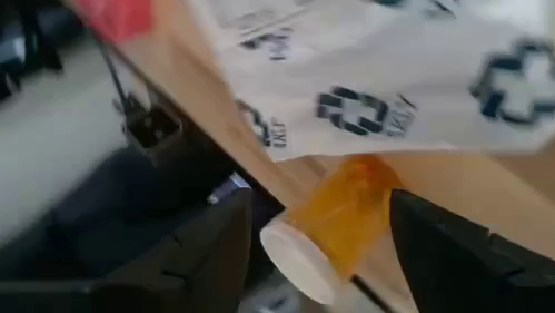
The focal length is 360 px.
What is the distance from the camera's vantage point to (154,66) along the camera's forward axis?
346 millimetres

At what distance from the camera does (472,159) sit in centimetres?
14.0

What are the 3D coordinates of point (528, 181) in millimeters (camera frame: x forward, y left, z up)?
(127, -92, -9)

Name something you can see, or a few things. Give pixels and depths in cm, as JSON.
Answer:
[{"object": "white cap", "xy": [303, 262], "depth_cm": 16.2}]

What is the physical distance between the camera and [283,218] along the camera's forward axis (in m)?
0.171

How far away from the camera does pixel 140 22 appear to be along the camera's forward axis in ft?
0.873

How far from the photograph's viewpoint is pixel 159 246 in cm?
7.2

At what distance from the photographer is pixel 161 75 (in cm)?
34.6

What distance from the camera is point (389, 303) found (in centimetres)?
27.4

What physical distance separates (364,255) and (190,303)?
0.128m

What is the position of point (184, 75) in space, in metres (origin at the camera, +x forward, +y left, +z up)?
(0.307, 0.079, 0.069)

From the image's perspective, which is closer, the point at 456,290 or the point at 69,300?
the point at 69,300

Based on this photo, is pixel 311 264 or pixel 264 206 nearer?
pixel 311 264

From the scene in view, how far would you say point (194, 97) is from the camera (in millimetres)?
320

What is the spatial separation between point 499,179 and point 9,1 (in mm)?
728

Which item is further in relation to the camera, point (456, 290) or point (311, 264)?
point (311, 264)

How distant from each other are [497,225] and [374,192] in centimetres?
5.6

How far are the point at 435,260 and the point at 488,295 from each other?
1.7 centimetres
